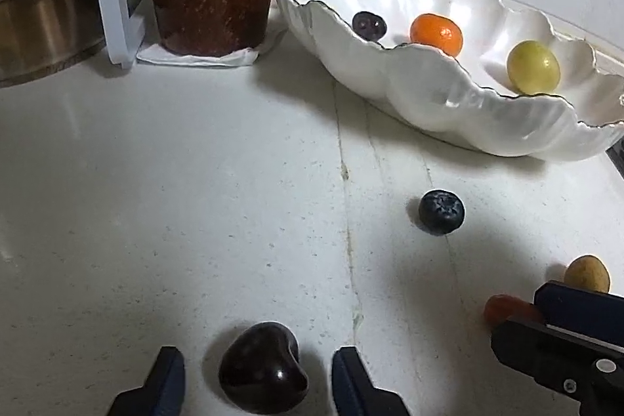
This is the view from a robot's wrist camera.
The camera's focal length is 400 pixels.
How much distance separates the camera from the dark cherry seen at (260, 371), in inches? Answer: Roughly 4.5 in from the viewpoint.
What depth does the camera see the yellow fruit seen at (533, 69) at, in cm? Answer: Close to 23.8 cm.
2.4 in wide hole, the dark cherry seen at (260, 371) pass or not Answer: Yes
